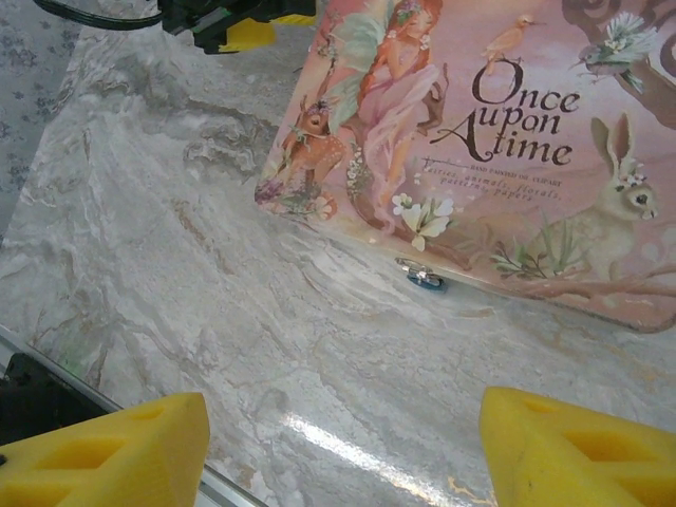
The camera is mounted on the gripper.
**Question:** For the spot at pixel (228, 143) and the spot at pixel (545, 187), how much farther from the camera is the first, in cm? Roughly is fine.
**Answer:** The camera's distance to the spot at pixel (228, 143) is greater than its distance to the spot at pixel (545, 187) by 22 centimetres.

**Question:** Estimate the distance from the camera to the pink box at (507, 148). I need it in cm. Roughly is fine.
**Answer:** Looking through the camera, the pink box at (507, 148) is about 22 centimetres away.

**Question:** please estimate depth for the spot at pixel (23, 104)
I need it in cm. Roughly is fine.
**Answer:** Looking through the camera, the spot at pixel (23, 104) is about 63 centimetres away.

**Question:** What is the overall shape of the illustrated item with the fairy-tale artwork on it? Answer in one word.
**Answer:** Rectangular

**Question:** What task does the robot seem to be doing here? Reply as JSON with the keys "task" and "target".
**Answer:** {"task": "approaching an item on the table, perhaps to open it or pick it up", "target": "pink illustrated case with a metal clasp"}

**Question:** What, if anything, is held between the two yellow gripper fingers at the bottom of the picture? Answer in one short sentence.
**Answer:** The gripper is not holding anything.

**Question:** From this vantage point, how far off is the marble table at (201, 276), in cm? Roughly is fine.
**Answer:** The distance from the camera to the marble table at (201, 276) comes out to 41 centimetres.

